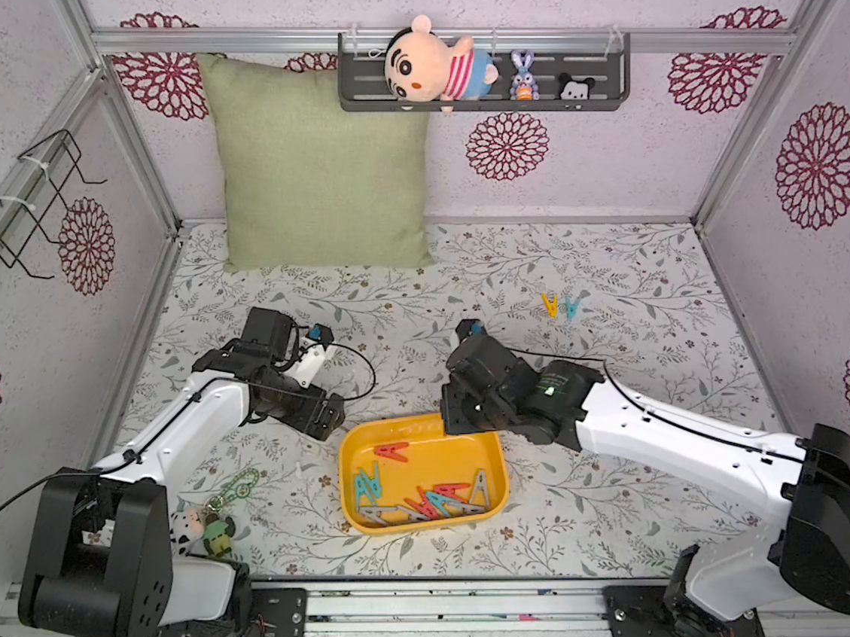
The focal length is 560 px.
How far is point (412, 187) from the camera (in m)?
1.036
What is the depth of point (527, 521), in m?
0.841
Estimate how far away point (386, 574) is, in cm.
79.5
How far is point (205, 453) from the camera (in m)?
0.553
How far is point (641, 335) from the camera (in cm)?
105.8
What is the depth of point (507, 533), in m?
0.829
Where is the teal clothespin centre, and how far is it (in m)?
(438, 503), 0.845 m
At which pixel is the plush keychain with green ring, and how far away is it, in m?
(218, 528), 0.820 m
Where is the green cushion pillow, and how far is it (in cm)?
(361, 173), 100.1 cm
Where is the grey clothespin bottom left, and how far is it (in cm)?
(372, 513), 83.6 cm
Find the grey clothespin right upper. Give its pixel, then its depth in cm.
(481, 475), 87.1 cm
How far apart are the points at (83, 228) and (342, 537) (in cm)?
67.4
